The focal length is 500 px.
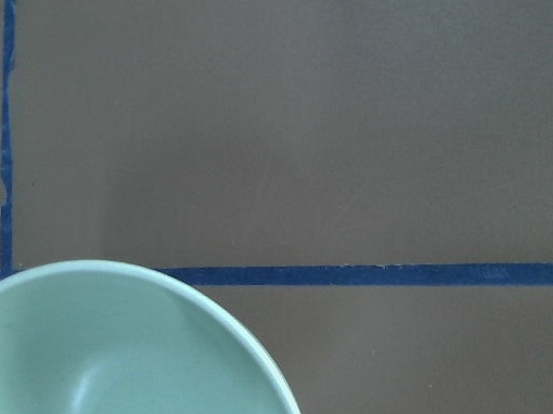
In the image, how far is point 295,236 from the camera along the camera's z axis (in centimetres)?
25.7

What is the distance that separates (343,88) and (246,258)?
0.331 ft

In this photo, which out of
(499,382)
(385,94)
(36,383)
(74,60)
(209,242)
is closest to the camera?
(36,383)

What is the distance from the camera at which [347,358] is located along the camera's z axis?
246 mm

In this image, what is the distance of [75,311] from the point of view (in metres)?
0.18

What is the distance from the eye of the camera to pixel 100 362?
0.628 ft

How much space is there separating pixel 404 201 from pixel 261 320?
9.5 centimetres

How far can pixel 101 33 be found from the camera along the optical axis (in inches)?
11.82

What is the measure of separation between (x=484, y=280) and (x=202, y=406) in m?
0.14

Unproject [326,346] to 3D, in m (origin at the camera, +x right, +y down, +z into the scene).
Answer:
(0.025, 0.069, 0.249)

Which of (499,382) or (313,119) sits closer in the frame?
(499,382)

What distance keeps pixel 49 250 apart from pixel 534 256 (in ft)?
0.87

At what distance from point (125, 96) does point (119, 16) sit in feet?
0.16

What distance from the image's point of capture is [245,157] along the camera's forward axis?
0.27 metres

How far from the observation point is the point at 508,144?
23.0 cm

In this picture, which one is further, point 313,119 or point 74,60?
point 74,60

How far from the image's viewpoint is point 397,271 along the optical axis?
0.24 meters

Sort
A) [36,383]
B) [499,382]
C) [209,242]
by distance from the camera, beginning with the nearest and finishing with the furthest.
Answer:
[36,383] → [499,382] → [209,242]

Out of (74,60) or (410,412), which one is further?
(74,60)

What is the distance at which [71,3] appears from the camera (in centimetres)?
30.9

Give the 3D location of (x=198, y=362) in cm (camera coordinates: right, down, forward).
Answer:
(-3.0, 5.9, 19.0)

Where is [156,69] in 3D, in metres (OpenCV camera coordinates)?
(-0.069, -0.079, 0.287)

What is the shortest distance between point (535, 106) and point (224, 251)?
165 millimetres
